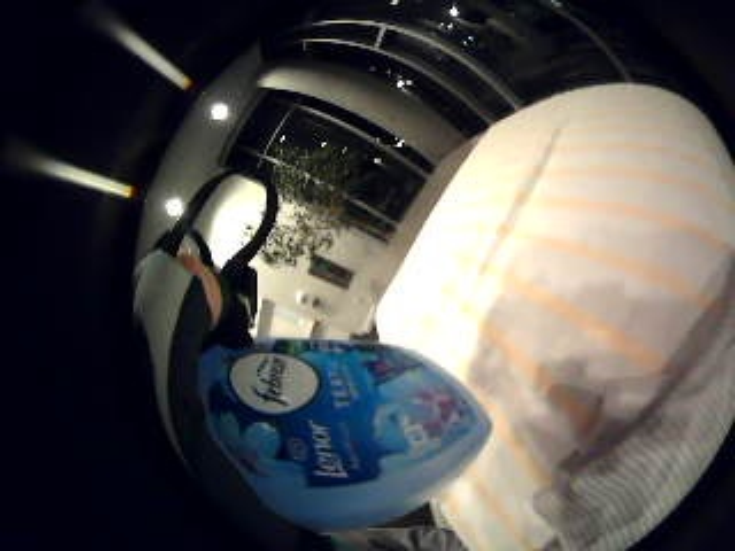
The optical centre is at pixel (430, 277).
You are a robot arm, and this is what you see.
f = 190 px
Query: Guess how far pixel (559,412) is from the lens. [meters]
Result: 0.136
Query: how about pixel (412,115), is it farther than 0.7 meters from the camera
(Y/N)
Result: Y.
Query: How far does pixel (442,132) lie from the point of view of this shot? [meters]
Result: 1.647
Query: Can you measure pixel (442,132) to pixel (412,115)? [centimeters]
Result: 37.4
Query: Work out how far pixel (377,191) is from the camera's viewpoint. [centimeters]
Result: 194.1
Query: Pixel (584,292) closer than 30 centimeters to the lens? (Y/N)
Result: Y.
